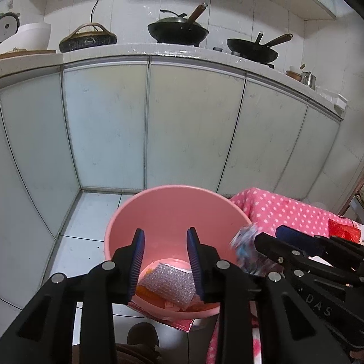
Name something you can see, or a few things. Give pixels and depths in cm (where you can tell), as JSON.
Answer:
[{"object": "white rice cooker", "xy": [20, 36]}, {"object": "silver mesh scouring cloth", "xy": [168, 285]}, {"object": "pink bucket", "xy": [123, 224], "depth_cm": 25.2}]

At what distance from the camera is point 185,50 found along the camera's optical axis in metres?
0.508

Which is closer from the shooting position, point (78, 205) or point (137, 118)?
point (137, 118)

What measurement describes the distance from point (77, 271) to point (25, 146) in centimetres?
52.2

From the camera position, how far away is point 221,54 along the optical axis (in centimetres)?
52.0

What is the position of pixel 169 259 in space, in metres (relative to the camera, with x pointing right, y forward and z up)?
(-0.028, 0.407, -0.196)

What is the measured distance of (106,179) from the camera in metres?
0.849

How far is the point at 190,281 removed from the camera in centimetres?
31.6

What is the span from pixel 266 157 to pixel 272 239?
2.699 ft

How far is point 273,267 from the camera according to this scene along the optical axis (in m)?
0.133

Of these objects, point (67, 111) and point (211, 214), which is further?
point (67, 111)

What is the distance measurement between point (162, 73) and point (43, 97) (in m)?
0.463

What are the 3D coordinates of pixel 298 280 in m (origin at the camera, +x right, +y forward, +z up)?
(0.064, 0.065, -0.051)

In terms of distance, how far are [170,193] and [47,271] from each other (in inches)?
26.40

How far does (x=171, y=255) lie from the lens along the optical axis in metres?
0.403

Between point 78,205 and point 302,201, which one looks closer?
point 78,205

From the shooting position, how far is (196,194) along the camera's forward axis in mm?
311

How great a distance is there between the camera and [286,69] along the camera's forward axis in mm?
965
